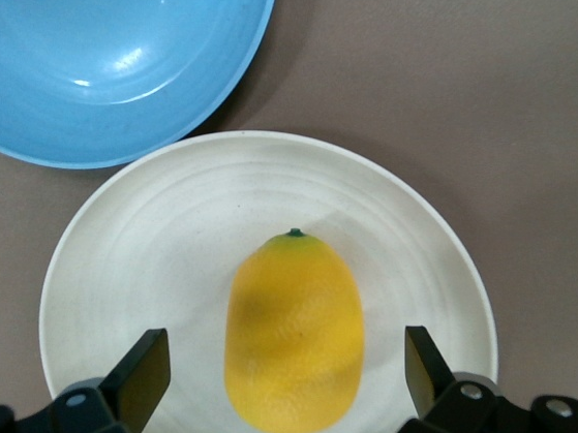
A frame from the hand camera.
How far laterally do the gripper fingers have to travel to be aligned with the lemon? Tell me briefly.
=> 0.3 cm right, approximately.
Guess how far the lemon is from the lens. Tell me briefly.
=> Approximately 15.4 cm.
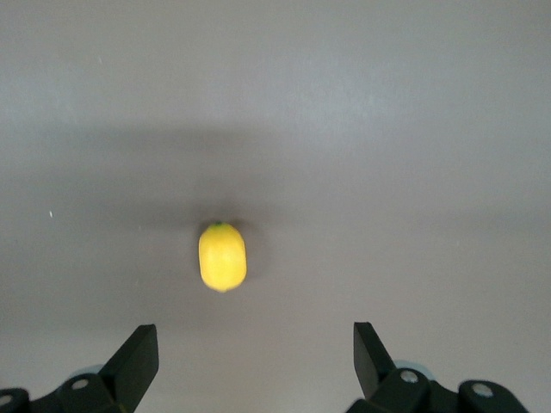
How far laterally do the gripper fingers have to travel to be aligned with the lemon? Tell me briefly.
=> 5.4 cm left, approximately.
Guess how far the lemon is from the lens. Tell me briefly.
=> Approximately 40.7 cm.
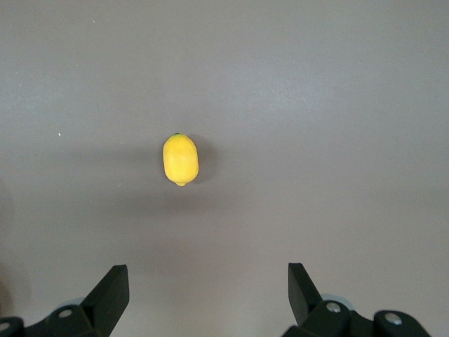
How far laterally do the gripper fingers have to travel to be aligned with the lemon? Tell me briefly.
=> 6.2 cm left, approximately.
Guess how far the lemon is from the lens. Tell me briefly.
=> Approximately 45.6 cm.
